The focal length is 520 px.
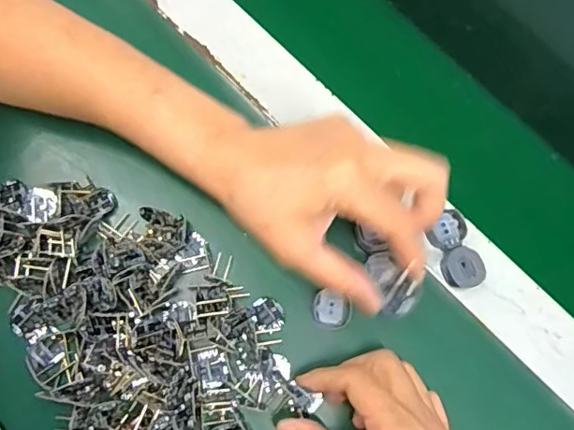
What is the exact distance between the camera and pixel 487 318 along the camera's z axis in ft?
1.228

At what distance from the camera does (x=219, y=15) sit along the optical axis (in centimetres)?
39.7

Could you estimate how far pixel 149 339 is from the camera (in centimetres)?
34.0

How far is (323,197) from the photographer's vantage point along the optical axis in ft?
0.921

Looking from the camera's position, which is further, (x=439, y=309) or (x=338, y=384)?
(x=439, y=309)

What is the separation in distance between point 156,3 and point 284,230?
0.225 meters

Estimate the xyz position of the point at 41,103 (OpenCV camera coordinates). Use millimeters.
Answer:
(-160, -73, 336)

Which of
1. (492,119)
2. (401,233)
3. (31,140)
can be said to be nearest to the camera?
(401,233)

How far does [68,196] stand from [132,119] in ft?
0.271

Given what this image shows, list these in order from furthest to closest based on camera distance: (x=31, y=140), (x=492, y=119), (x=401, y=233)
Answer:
1. (x=492, y=119)
2. (x=31, y=140)
3. (x=401, y=233)

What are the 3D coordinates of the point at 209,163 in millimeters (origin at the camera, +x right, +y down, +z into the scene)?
(-46, -30, 306)

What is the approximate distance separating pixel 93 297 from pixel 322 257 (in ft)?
0.505

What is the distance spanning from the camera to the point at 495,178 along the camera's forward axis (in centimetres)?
43.2

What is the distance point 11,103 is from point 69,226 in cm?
9.3

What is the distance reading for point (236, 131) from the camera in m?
0.314

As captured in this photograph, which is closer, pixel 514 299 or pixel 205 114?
pixel 205 114

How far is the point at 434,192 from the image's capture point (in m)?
0.300

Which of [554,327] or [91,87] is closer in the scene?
[91,87]

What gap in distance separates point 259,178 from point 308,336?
133 mm

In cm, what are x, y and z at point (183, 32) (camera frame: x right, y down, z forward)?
(-7.9, -13.9, 39.6)

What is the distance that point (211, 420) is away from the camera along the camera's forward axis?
0.342 m

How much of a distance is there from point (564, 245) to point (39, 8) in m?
0.409

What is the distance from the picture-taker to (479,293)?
0.376 metres
